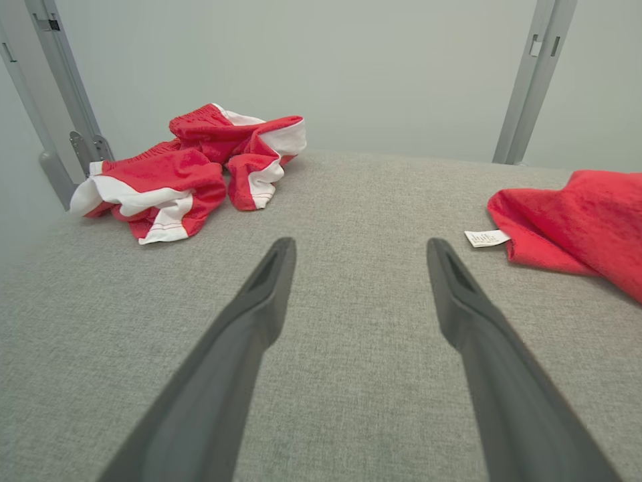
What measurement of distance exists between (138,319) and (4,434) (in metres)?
0.080

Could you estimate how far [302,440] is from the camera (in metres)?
0.162

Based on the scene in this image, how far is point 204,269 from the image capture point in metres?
0.248

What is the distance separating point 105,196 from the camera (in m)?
0.273

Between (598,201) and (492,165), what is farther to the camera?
(492,165)

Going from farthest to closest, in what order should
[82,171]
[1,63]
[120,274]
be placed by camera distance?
[82,171], [1,63], [120,274]

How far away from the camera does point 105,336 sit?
0.209m

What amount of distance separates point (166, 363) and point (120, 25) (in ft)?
2.364

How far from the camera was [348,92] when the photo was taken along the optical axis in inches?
25.28

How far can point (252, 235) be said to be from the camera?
0.903ft

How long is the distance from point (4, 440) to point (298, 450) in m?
0.145

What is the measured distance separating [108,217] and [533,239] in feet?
1.207

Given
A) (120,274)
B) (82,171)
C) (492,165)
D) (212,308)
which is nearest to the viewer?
(212,308)

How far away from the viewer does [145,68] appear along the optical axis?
67.5 centimetres

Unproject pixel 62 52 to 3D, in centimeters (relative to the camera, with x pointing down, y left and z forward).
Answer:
(-38.1, 52.2, 67.2)

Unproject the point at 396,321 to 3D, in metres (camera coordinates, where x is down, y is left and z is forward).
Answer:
(0.052, -0.049, 0.210)

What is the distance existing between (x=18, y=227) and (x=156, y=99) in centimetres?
35.9

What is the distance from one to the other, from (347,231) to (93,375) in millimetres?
193

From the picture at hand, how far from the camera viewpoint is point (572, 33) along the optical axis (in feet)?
1.732

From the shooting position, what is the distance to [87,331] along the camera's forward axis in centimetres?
21.3

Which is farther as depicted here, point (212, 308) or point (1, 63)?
point (1, 63)

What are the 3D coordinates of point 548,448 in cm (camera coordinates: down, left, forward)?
(3.6, -3.9, 5.2)

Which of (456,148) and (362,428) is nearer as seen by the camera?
(362,428)
